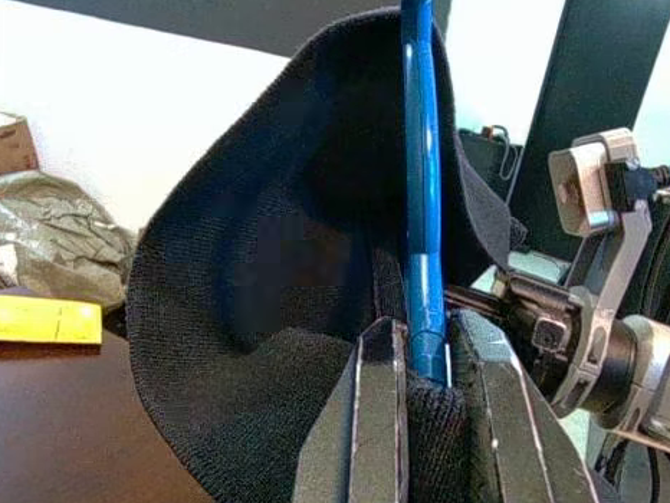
What distance separates the blue bar at column 419, row 206 from the camera? Round it. Answer: Close to 0.11 m.
How much distance separates the camera from the point at column 400, row 26? Round it. Answer: About 0.12 m from the camera.
The point at column 499, row 334 and the blue bar at column 419, row 206: distance? Round it. Answer: About 0.03 m.
Say how far the point at column 309, row 124 is from the point at column 19, row 252. Round it. Answer: My estimate is 1.59 m.
what is the distance from camera to the point at column 19, row 252 minus the distance to the point at column 311, row 210
Round it. Answer: Estimated 1.37 m.
how much behind the point at column 181, row 360 is the point at column 524, row 285
Round it. Answer: My estimate is 0.11 m.
Estimate how far from the lens the point at column 499, row 334 is. Round it. Answer: Depth: 0.09 m.
